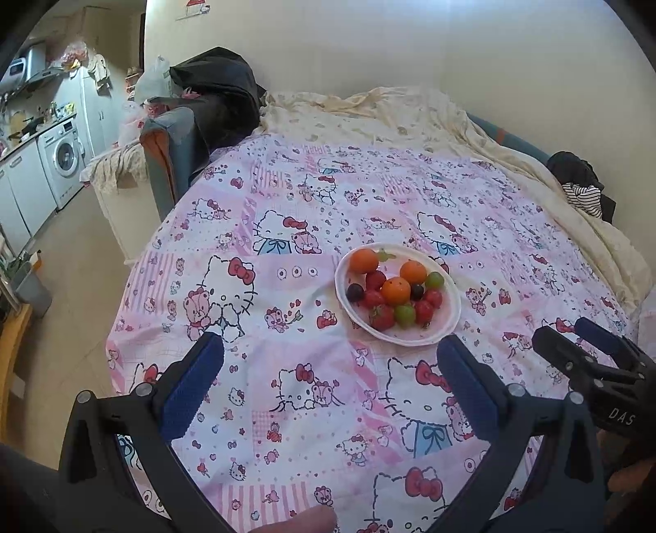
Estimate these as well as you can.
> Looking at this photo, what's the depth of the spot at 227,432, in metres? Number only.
0.194
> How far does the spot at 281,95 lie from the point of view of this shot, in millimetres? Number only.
1261
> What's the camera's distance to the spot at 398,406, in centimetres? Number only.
24.2
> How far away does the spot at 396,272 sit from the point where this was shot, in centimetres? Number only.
41.7
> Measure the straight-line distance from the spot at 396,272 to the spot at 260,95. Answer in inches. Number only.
55.9
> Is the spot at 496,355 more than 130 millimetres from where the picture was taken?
Yep
